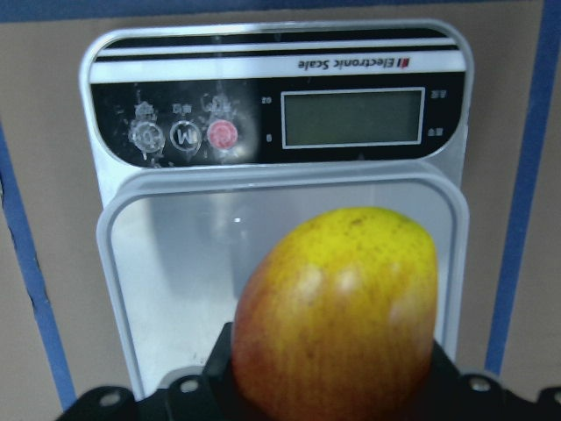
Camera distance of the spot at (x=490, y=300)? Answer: 22.7 centimeters from the camera.
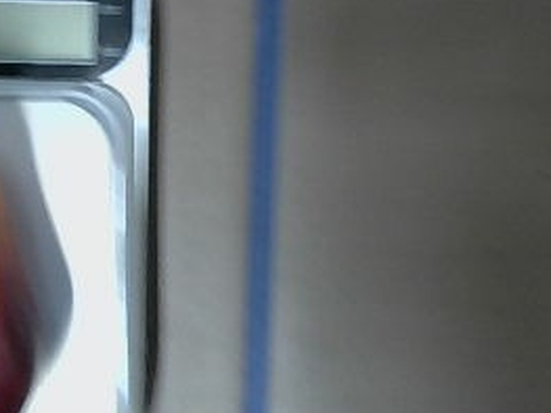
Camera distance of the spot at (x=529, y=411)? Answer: 38.9 centimeters from the camera.
